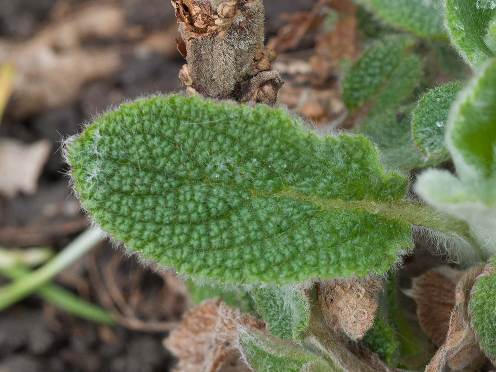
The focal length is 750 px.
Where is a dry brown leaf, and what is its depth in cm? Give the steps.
Position in the image: (435, 300)
Endpoints: (436, 345), (438, 268)
Size in pixels = sqrt((438 - 436)**2 + (345 - 268)**2) = 77 px
Physical size ~ 1.3 cm
Distance = focal length * physical size / size in pixels = 750 * 1.3 / 77 = 12.7 cm
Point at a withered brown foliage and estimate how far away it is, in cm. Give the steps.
Position in the image: (349, 304)
Endpoints: (323, 316), (381, 288)
Size in pixels = sqrt((381 - 323)**2 + (316 - 288)**2) = 64 px
Physical size ~ 1.0 cm
Distance = focal length * physical size / size in pixels = 750 * 1.0 / 64 = 11.7 cm
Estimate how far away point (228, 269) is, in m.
0.115
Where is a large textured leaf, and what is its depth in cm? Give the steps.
Position in the image: (238, 192)
Endpoints: (67, 157), (414, 221)
Size in pixels = sqrt((414 - 67)**2 + (221 - 157)**2) = 353 px
Physical size ~ 5.5 cm
Distance = focal length * physical size / size in pixels = 750 * 5.5 / 353 = 11.7 cm
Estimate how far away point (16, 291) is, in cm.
19.2
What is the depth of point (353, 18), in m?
0.180
